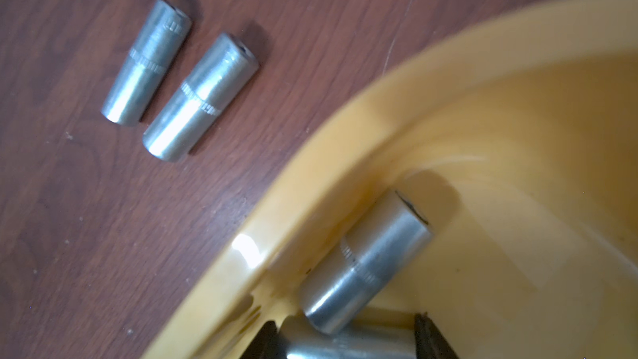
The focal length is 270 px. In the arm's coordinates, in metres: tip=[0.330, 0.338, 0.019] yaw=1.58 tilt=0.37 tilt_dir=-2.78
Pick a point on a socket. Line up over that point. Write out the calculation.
Socket: pixel (354, 356)
Spot straight below the gripper: (354, 337)
Gap right in the picture ≈ 0.001 m
Gap up in the picture ≈ -0.001 m
Picture right, in the arm's axes = (cos(yaw), sin(yaw)) = (cos(1.58), sin(1.58)) = (-0.009, 1.000)
Picture up, in the arm's axes = (-sin(yaw), cos(yaw)) = (-1.000, -0.009)
Move = gap right × picture right + gap up × picture up = 0.001 × (-0.009, 1.000) + (-0.001) × (-1.000, -0.009) = (0.001, 0.001) m
Target = tip + move = (0.330, 0.338) + (0.001, 0.001) = (0.331, 0.339) m
Distance to move = √(0.001² + 0.001²) = 0.001 m
Lined up before moving (within 0.02 m)? 0.001 < 0.02, so yes
